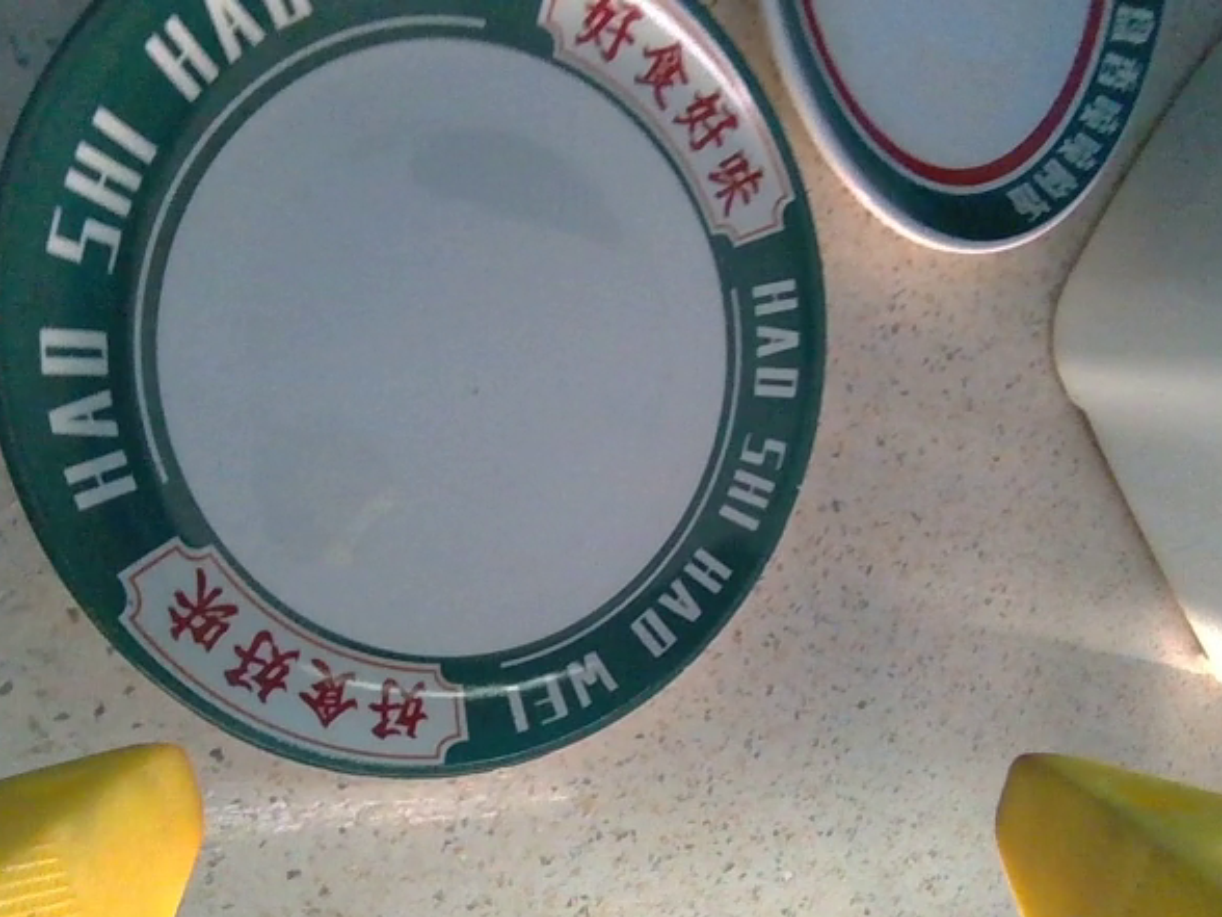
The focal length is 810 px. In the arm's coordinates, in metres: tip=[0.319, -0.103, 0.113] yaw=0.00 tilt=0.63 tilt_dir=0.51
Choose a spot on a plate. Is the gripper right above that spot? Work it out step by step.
Plate: at (406, 317)
Where the gripper would land: (360, 593)
Error right in the picture ≈ 0.013 m
Error up in the picture ≈ 0.057 m
Picture right, in the arm's axes = (cos(yaw), sin(yaw)) = (cos(0.00), sin(0.00)) = (1.000, 0.000)
Picture up, in the arm's axes = (-sin(yaw), cos(yaw)) = (0.000, 1.000)
Move = error right · picture right + error up · picture up = 0.013 · (1.000, 0.000) + 0.057 · (0.000, 1.000) = (0.013, 0.057) m
Target = tip + move = (0.319, -0.103) + (0.013, 0.057) = (0.332, -0.046) m
Distance to move = √(0.013² + 0.057²) = 0.058 m
Lined up (within 0.02 m)? 0.058 ≥ 0.02, so no
